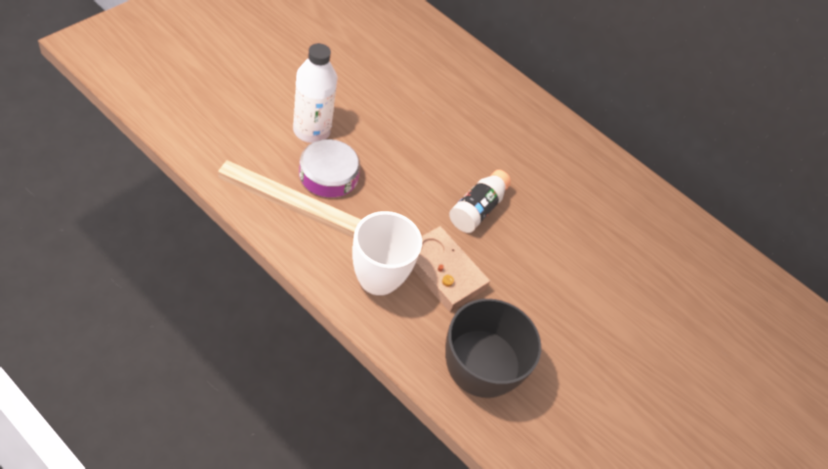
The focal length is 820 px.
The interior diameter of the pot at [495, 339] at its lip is 11 cm.
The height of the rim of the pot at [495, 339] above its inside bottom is 6 cm.
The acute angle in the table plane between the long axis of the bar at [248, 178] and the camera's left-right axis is 23 deg.
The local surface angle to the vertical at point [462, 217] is 0 deg.
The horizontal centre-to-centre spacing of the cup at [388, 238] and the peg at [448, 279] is 9 cm.
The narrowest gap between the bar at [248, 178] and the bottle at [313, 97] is 10 cm.
